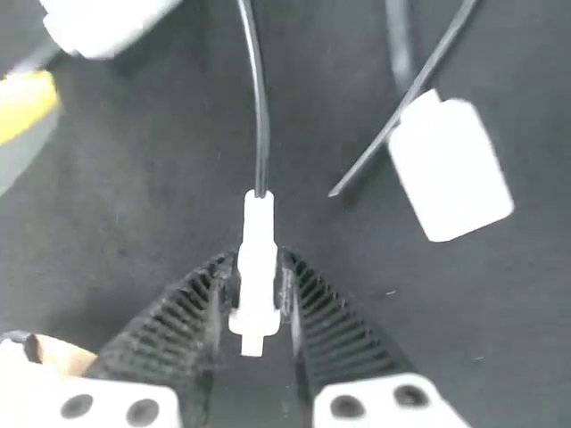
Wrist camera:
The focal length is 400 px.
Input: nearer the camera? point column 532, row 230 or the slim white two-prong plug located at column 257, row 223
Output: the slim white two-prong plug located at column 257, row 223
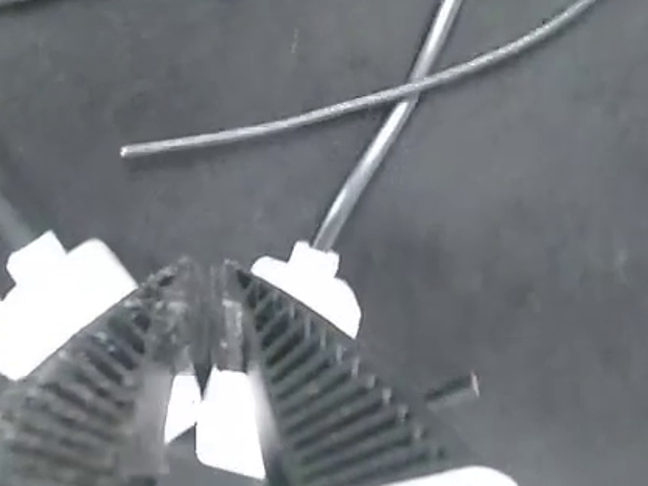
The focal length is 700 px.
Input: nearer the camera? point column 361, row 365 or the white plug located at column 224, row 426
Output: point column 361, row 365
